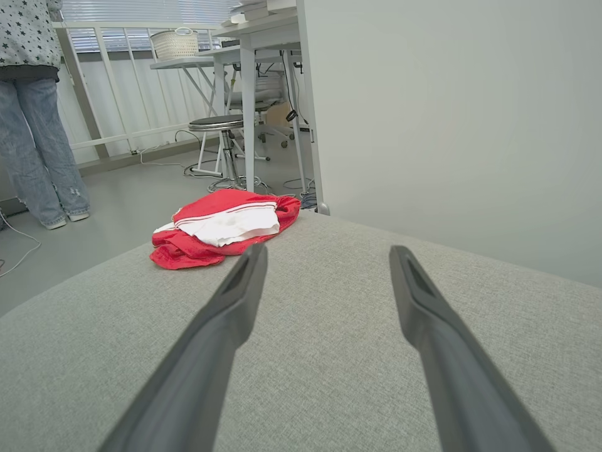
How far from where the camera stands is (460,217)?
23.95 inches

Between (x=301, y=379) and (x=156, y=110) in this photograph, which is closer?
(x=301, y=379)

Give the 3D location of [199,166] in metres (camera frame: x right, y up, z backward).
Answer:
(-0.769, 0.453, -2.392)

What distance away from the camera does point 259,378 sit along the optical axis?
259 mm

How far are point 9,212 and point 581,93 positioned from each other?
3065 millimetres

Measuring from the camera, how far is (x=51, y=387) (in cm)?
29.7

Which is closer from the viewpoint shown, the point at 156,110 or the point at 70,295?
the point at 70,295

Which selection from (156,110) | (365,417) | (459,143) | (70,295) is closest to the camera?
(365,417)

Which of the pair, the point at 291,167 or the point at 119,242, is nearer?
the point at 119,242

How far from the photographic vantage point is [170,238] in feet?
1.579

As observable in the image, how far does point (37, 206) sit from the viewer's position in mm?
1765

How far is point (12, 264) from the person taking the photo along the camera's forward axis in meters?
1.483

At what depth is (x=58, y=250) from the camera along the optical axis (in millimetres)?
1550

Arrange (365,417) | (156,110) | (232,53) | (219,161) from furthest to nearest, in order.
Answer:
(156,110) > (219,161) > (232,53) > (365,417)

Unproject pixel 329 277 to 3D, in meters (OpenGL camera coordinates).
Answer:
(0.035, -0.062, -0.370)

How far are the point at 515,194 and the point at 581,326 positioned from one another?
32.2cm

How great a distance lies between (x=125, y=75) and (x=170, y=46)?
1.075 meters

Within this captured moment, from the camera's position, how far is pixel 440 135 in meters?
0.579

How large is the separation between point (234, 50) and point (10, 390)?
65.66 inches

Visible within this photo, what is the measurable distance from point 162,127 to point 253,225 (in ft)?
9.619

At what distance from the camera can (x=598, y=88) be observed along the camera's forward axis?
385mm

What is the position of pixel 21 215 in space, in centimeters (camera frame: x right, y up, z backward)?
(-193.4, 7.6, -216.5)

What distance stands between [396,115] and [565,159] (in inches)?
12.18
